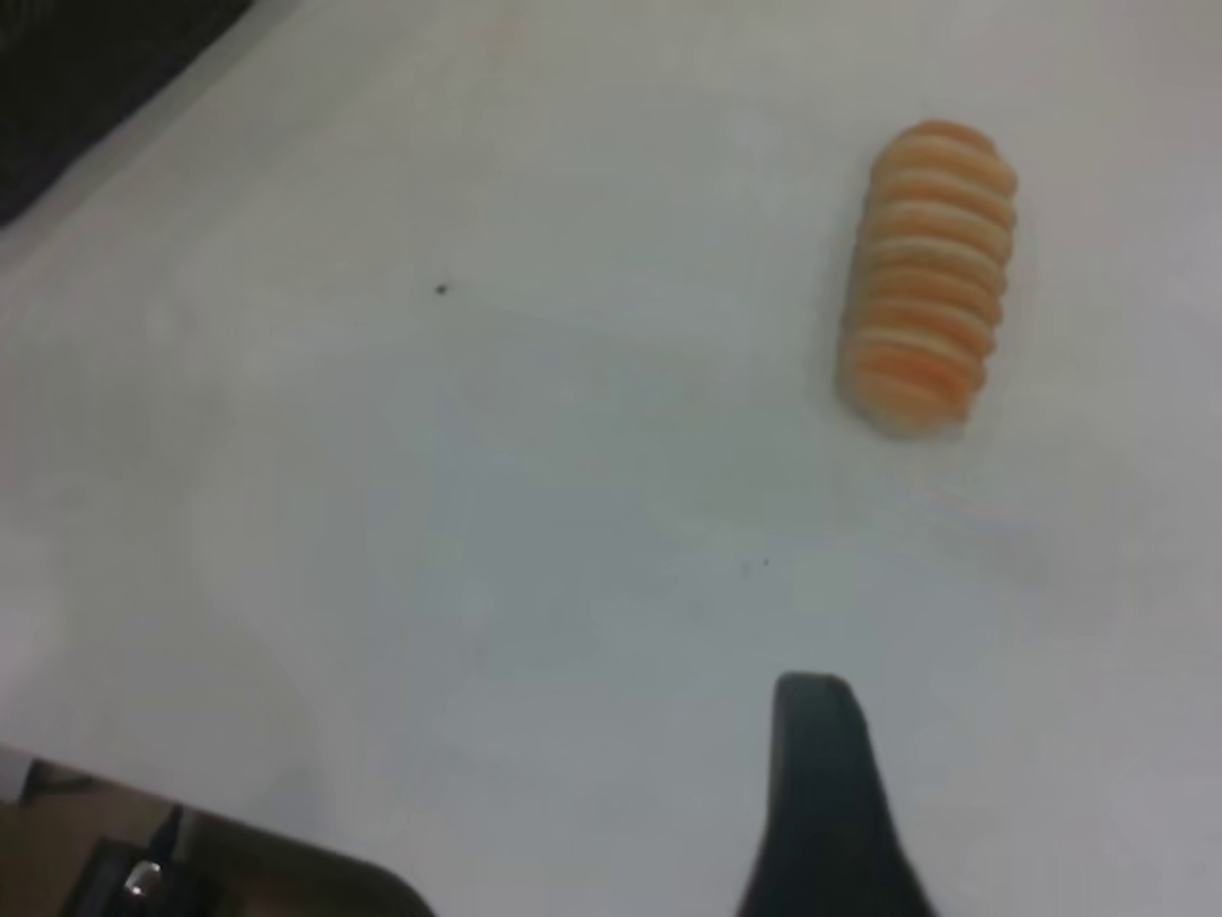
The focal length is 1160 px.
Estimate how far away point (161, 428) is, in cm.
51.1
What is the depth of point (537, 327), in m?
0.523
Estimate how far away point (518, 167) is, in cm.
55.9
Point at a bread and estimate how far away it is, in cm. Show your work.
Position in the image: (928, 277)
Opposite edges: (852, 267), (1007, 289)
Apparent size = √((1007 - 852)² + (289 - 267)²) = 157 px
Physical size ≈ 6.4 cm
Distance from the camera = focal length · physical size / apparent size = 1160 · 6.4 / 157 = 47.3 cm
